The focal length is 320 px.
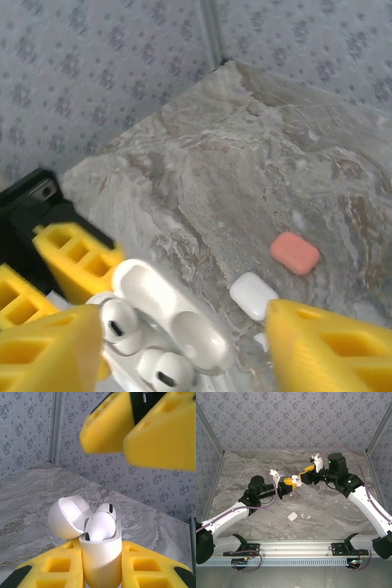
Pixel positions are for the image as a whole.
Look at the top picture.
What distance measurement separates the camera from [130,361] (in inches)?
4.86

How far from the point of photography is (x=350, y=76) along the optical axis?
1.922ft

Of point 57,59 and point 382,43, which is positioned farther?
point 57,59

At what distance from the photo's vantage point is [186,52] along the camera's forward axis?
793 millimetres

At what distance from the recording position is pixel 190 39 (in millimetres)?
782

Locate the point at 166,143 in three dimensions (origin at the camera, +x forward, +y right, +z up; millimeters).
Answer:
(658, -60, 109)

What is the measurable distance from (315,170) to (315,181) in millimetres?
24

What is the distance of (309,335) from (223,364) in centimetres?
7.1

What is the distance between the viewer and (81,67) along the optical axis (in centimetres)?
65.8

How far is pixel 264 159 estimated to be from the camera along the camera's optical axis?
56.2cm

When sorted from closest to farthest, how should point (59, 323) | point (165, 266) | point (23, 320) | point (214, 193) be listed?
1. point (59, 323)
2. point (23, 320)
3. point (165, 266)
4. point (214, 193)

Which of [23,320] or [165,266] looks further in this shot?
[165,266]

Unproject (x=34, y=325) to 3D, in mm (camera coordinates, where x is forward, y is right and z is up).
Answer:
(75, -39, -31)

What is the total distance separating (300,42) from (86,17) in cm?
42.2

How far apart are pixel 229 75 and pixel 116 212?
430mm

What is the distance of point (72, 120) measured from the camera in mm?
705

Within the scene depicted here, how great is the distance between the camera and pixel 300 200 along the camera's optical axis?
491mm
